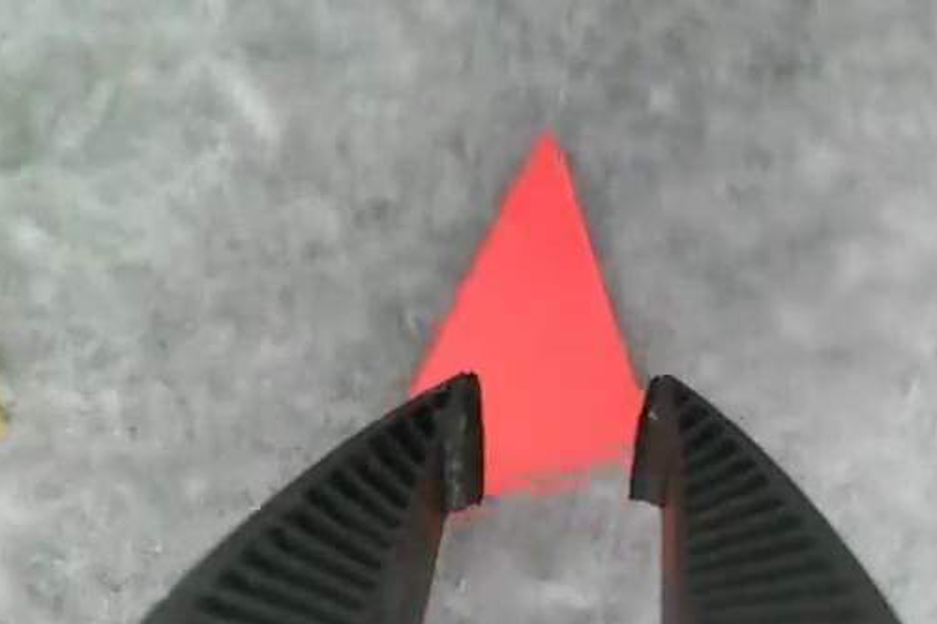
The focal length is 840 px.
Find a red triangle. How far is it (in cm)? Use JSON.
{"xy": [535, 315], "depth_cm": 16.7}
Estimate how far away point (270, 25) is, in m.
0.158
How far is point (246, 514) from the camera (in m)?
0.182
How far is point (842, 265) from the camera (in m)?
0.174
